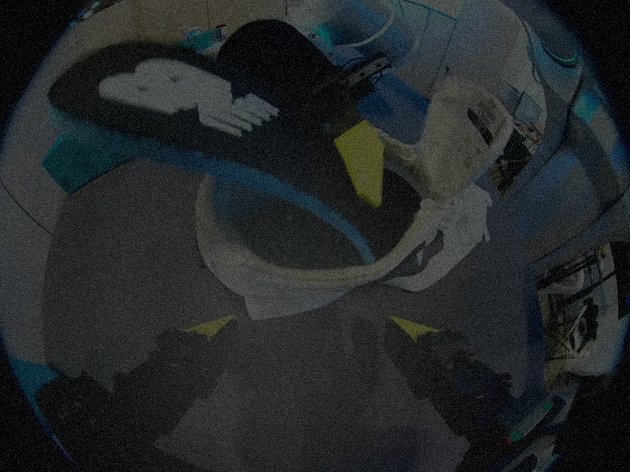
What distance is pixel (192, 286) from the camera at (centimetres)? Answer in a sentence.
The depth is 17.8 cm.
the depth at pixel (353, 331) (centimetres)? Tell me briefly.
Somewhere near 17.1 cm.
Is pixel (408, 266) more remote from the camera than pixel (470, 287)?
No.
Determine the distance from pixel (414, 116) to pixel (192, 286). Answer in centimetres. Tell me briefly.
Around 47.7 cm.
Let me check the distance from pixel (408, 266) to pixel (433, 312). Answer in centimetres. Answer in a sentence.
My estimate is 8.8 cm.
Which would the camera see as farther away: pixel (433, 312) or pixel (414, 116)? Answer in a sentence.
The more distant is pixel (414, 116).
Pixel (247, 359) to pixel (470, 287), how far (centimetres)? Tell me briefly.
Just about 25.1 cm.
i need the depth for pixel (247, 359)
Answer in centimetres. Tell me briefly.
Roughly 15.4 cm from the viewpoint.
